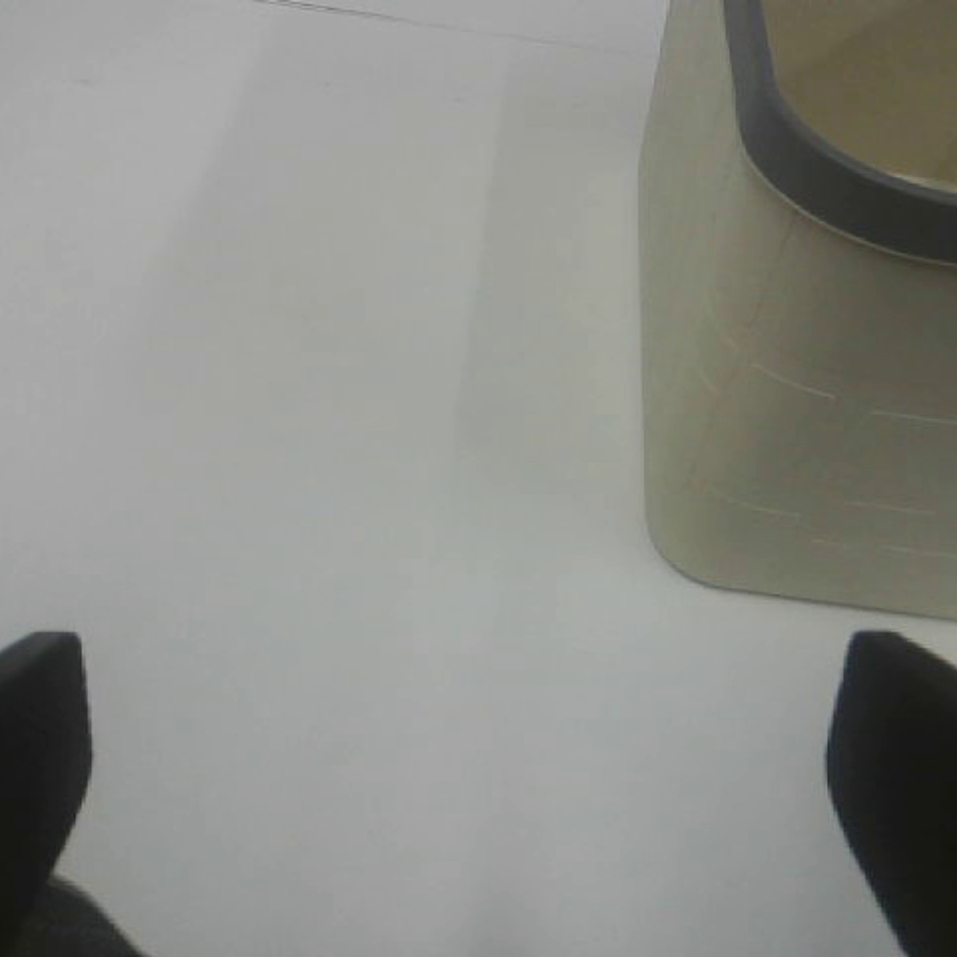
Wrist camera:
Prompt: What move in the plane at right angles to the fingers makes the tool tip face the beige bin seen at [870, 170] head-on? Roughly is fine. Answer in a sentence.
Response: Shift it 4 inches right and 2 inches up.

Prompt: How far past the fingertips, in the pointing direction, is the beige bin seen at [870, 170]? Roughly is fine. Tell me briefly.
Response: About 6 inches, forward only.

